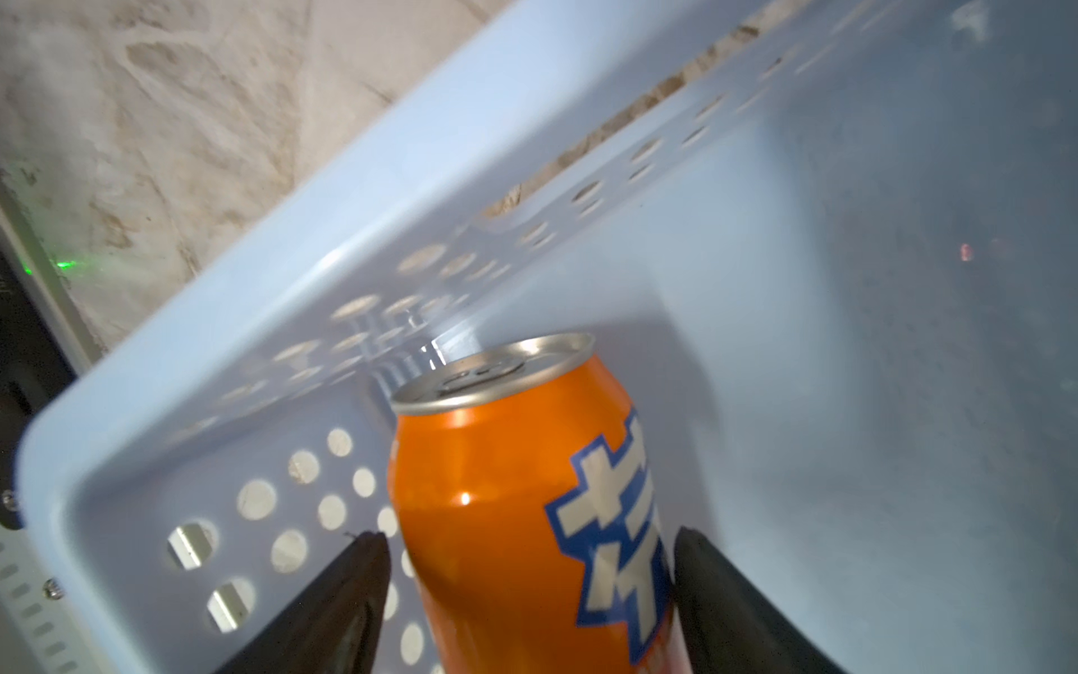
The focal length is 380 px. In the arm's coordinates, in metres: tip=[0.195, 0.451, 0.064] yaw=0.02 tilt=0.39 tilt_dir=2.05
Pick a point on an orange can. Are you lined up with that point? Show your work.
Orange can: at (522, 492)
Where the gripper would land: (533, 551)
Offset right in the picture ≈ 0.001 m
Offset up in the picture ≈ 0.025 m
Picture right, in the arm's axes = (cos(yaw), sin(yaw)) = (cos(0.02), sin(0.02)) = (1.000, 0.020)
Picture up, in the arm's axes = (-sin(yaw), cos(yaw)) = (-0.020, 1.000)
Move = offset right × picture right + offset up × picture up = 0.001 × (1.000, 0.020) + 0.025 × (-0.020, 1.000) = (0.001, 0.025) m
Goal = tip + move = (0.195, 0.451) + (0.001, 0.025) = (0.196, 0.476) m
Distance to move = √(0.001² + 0.025²) = 0.025 m
Lined up (within 0.02 m)? 0.025 ≥ 0.02, so no
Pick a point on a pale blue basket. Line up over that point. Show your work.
Pale blue basket: at (840, 359)
Where the gripper would land: (533, 551)
Offset right in the picture ≈ 0.086 m
Offset up in the picture ≈ 0.042 m
Picture right, in the arm's axes = (cos(yaw), sin(yaw)) = (cos(0.02), sin(0.02)) = (1.000, 0.020)
Picture up, in the arm's axes = (-sin(yaw), cos(yaw)) = (-0.020, 1.000)
Move = offset right × picture right + offset up × picture up = 0.086 × (1.000, 0.020) + 0.042 × (-0.020, 1.000) = (0.085, 0.044) m
Goal = tip + move = (0.195, 0.451) + (0.085, 0.044) = (0.280, 0.495) m
Distance to move = √(0.085² + 0.044²) = 0.096 m
Lined up before the move (within 0.02 m)? 0.096 ≥ 0.02, so no
